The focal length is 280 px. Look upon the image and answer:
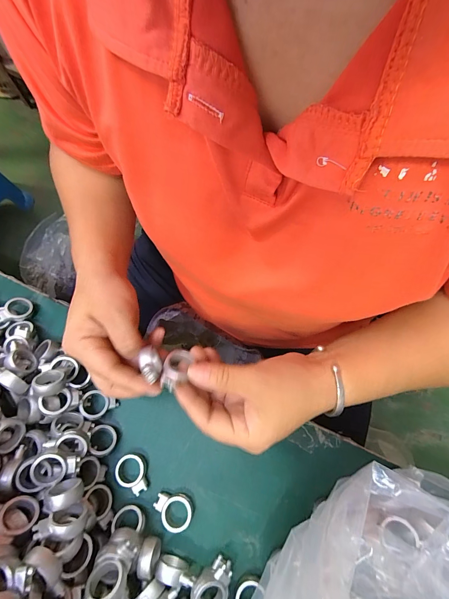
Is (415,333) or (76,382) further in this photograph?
(76,382)

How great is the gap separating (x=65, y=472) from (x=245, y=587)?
168mm

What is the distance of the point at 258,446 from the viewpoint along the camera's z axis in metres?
0.209

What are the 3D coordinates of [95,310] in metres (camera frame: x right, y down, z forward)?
(-0.103, 0.009, 0.226)

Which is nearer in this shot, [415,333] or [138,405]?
[415,333]

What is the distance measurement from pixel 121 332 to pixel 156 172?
0.407 feet

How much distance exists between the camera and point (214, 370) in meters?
0.220

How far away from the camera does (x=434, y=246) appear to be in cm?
14.6

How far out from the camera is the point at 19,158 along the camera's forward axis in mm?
1223

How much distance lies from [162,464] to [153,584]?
0.262ft

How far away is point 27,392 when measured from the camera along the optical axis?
26.1cm

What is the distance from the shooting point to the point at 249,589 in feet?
0.730

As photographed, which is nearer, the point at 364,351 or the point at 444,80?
the point at 444,80

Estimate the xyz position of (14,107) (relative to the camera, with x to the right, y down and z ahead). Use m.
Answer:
(-0.982, -0.898, 1.327)

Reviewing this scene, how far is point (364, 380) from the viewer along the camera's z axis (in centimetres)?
22.0

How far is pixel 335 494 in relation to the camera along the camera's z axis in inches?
7.16

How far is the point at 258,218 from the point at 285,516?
253mm

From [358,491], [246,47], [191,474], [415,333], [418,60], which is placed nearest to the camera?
[418,60]

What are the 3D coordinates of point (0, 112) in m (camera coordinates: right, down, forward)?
(-1.021, -0.853, 1.296)

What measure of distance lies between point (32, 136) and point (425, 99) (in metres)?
1.696

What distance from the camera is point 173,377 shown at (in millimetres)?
221

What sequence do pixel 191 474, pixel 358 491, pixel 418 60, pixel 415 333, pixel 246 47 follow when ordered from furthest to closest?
pixel 191 474 > pixel 415 333 > pixel 358 491 > pixel 246 47 > pixel 418 60

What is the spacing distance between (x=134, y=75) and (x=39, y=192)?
53.08 inches
